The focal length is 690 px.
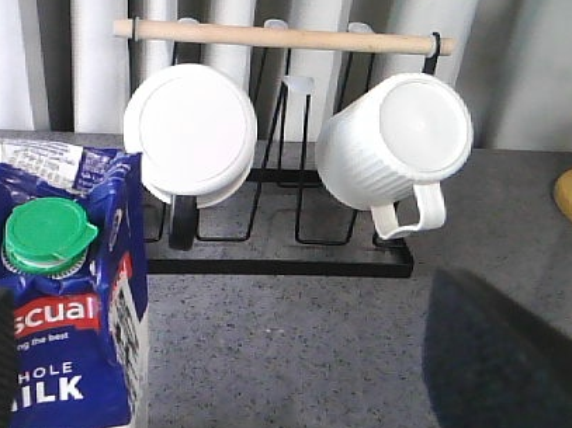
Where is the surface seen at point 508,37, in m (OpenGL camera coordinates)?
(0.226, 0.181, -0.711)

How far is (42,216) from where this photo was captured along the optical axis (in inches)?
10.18

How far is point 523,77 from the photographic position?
71.3 centimetres

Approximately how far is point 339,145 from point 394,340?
0.143 metres

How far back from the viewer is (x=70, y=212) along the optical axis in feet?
0.859

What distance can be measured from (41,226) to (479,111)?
0.603 metres

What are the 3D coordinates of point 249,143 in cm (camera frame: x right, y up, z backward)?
(-2.3, 4.4, -43.3)

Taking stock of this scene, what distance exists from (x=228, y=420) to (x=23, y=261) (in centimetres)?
21.9

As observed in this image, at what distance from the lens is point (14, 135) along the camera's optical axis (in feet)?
2.124

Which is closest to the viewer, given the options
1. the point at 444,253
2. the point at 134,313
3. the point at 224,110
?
the point at 134,313

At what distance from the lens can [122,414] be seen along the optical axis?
28.6 cm

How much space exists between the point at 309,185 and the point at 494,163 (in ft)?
0.687

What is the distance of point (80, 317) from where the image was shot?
26.4 cm

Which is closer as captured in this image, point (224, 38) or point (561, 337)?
point (561, 337)

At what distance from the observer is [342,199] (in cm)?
52.2

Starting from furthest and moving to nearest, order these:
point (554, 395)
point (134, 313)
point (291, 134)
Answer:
point (291, 134), point (134, 313), point (554, 395)

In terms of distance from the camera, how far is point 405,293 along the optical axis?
544 millimetres

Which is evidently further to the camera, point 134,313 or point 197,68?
point 197,68

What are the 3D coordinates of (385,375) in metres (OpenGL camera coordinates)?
(0.065, -0.106, -0.477)

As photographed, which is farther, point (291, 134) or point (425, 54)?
point (291, 134)

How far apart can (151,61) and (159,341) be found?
281 millimetres

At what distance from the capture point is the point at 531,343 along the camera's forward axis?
87mm

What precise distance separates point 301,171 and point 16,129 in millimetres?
283
